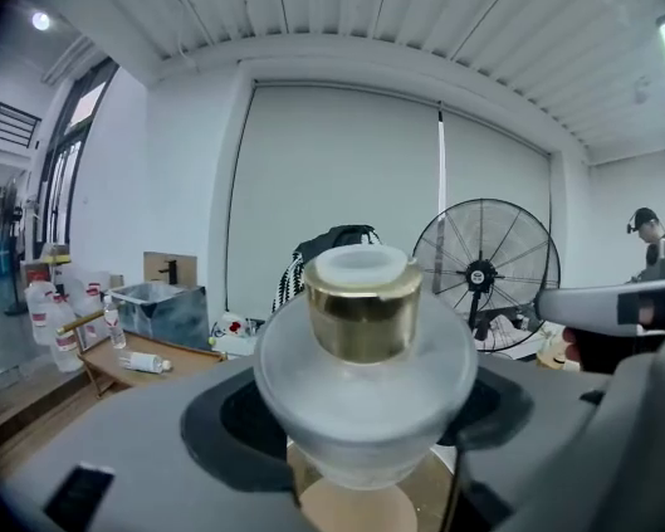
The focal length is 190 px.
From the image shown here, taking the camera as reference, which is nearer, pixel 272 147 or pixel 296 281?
pixel 296 281

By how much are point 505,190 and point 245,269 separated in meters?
2.511

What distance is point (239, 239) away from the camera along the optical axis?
1.419 m

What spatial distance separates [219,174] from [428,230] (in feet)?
4.801

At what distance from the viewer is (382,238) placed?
1404 mm

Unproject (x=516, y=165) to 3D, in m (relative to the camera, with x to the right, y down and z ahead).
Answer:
(1.923, -1.077, 1.302)

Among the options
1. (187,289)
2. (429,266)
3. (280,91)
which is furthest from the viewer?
(280,91)

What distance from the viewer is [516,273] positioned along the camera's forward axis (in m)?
0.692

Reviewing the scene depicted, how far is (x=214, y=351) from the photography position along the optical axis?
1.294 meters

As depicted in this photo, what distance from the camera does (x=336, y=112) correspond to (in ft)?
4.288

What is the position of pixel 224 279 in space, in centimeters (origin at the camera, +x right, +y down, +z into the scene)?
(-86.0, 11.3, 143.0)

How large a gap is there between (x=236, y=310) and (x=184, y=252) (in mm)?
595

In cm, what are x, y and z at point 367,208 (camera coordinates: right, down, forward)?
(26.3, -44.3, 138.4)

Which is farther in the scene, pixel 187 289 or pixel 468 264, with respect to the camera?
pixel 187 289

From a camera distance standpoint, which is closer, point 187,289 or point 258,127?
point 187,289

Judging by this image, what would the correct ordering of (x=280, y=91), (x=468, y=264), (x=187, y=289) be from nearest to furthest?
(x=468, y=264) → (x=187, y=289) → (x=280, y=91)

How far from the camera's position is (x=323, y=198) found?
1.382 m

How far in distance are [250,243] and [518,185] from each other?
2651 millimetres

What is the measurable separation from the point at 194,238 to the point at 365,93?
181.1 cm

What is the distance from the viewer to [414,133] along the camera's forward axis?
4.297ft

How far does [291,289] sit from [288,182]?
3.028ft

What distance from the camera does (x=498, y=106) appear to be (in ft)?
3.394

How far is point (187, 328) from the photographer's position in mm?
1039
